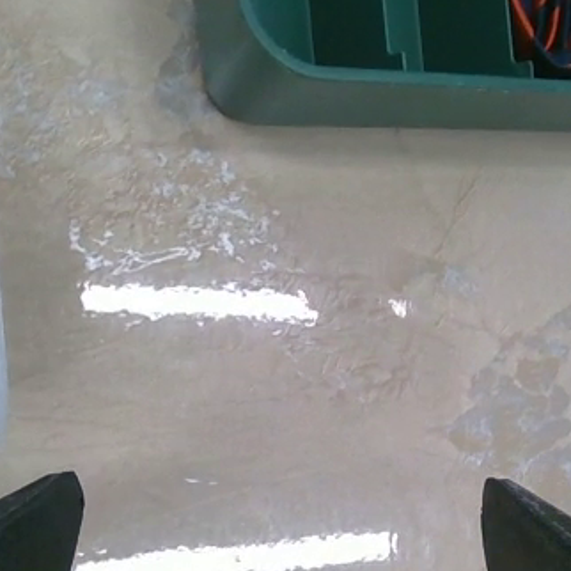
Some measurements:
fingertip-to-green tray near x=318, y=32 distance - 24.4 cm
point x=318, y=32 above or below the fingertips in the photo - above
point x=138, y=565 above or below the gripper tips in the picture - below
